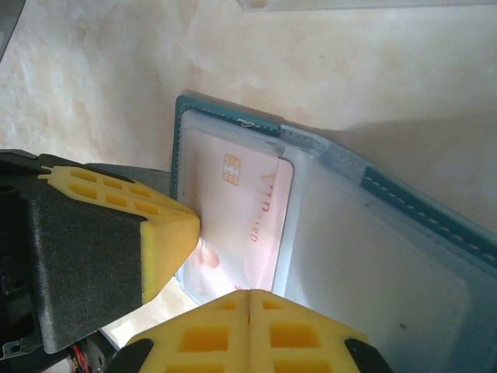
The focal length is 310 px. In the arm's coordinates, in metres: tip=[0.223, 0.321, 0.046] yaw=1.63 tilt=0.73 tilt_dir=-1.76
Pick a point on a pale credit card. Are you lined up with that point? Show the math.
Pale credit card: at (235, 186)
Going straight down, the gripper lands at: (297, 270)
Offset right in the image ≈ -0.029 m
Offset up in the image ≈ 0.027 m
Image right, in the arm's axes = (cos(yaw), sin(yaw)) = (cos(1.63), sin(1.63)) = (-0.059, 0.998)
Image up, in the arm's axes = (-sin(yaw), cos(yaw)) = (-0.998, -0.059)
Move = offset right · image right + offset up · image up = -0.029 · (-0.059, 0.998) + 0.027 · (-0.998, -0.059) = (-0.025, -0.031) m
Target = tip + move = (0.223, 0.321) + (-0.025, -0.031) = (0.198, 0.290) m
Length of the move = √((-0.025)² + (-0.031)²) = 0.040 m
Lined up (within 0.02 m)? 0.040 ≥ 0.02, so no
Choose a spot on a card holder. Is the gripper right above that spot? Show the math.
Card holder: at (373, 256)
Going straight down, the gripper lands at: (297, 270)
Offset right in the image ≈ 0.026 m
Offset up in the image ≈ 0.012 m
Image right, in the arm's axes = (cos(yaw), sin(yaw)) = (cos(1.63), sin(1.63)) = (-0.059, 0.998)
Image up, in the arm's axes = (-sin(yaw), cos(yaw)) = (-0.998, -0.059)
Move = offset right · image right + offset up · image up = 0.026 · (-0.059, 0.998) + 0.012 · (-0.998, -0.059) = (-0.014, 0.025) m
Target = tip + move = (0.223, 0.321) + (-0.014, 0.025) = (0.209, 0.346) m
Length of the move = √((-0.014)² + 0.025²) = 0.029 m
Lined up (within 0.02 m)? 0.029 ≥ 0.02, so no
